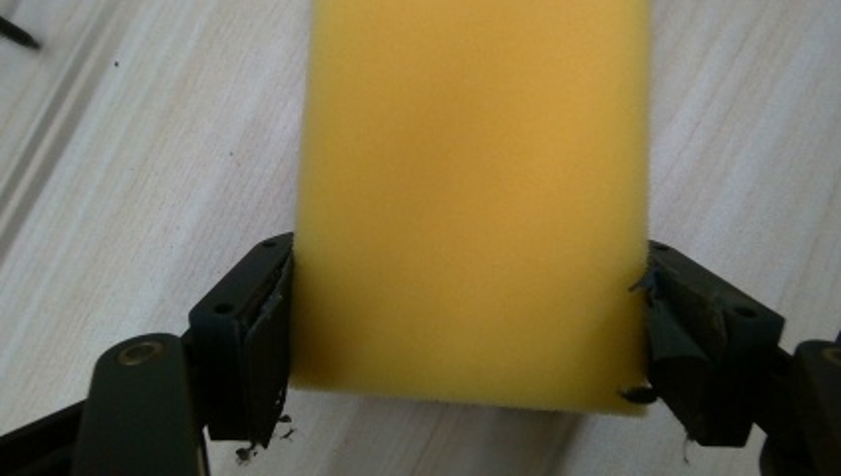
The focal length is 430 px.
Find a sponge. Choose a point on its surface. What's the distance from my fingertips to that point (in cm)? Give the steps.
Where the fingertips would meet: pixel (459, 262), depth ~ 11.2 cm
Sponge: pixel (471, 227), depth ~ 8.1 cm
Forward = object depth - fingertip depth = 8.1 - 11.2 = -3.1 cm
Right of the fingertips ~ -0.1 cm
Down from the fingertips ~ -0.9 cm
Straight-line distance = sqrt(forward**2 + right**2 + down**2) = sqrt((-3.1)**2 + (-0.1)**2 + (-0.9)**2) = 3.2 cm
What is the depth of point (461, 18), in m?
0.083
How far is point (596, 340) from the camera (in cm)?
7.9
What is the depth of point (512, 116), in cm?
8.1
